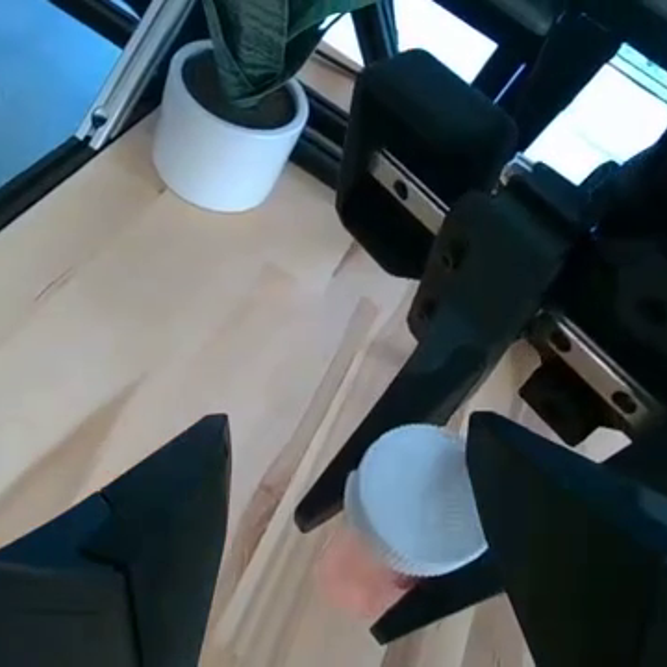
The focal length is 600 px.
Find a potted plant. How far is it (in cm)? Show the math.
Position in the image: (236, 100)
Opposite edges: (183, 47), (307, 115)
Size in the image = √((307 − 183)² + (115 − 47)²) = 141 px
Actual size ≈ 9.2 cm
Distance = focal length × actual size / size in the image = 600 × 9.2 / 141 = 39.1 cm
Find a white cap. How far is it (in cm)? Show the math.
Position in the image: (412, 515)
Opposite edges: (392, 430), (427, 576)
Size in the image = √((427 − 392)² + (576 − 430)²) = 150 px
Actual size ≈ 2.5 cm
Distance = focal length × actual size / size in the image = 600 × 2.5 / 150 = 10.0 cm
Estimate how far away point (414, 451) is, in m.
0.108
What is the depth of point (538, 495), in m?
0.081
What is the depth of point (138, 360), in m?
0.351
